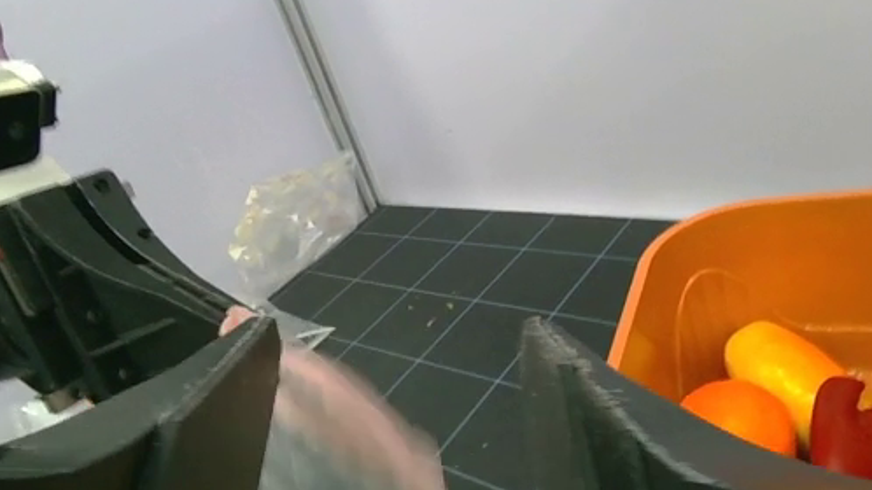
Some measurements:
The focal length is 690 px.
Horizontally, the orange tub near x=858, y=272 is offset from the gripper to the right.
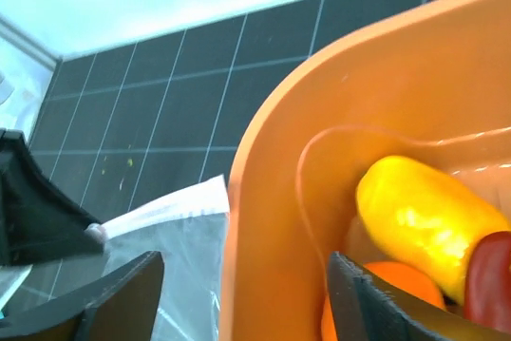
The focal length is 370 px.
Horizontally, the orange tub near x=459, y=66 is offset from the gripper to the right.
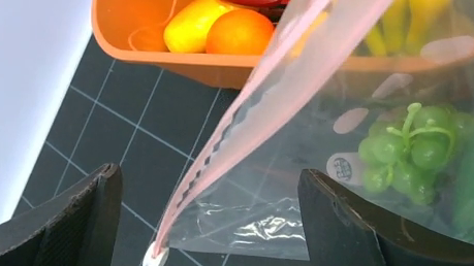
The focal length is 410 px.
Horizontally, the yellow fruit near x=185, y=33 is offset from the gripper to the left.
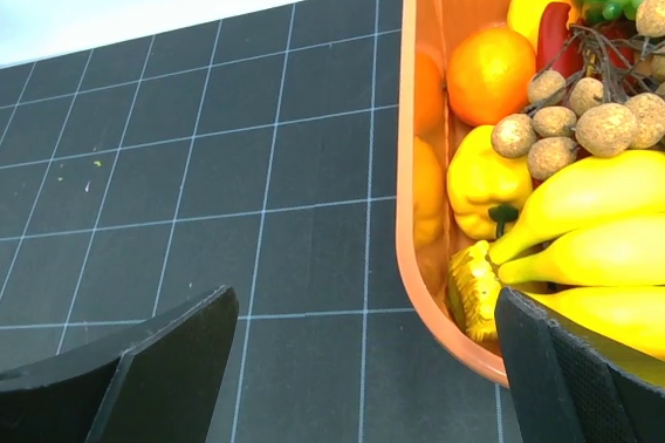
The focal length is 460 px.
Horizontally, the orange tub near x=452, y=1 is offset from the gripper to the right.
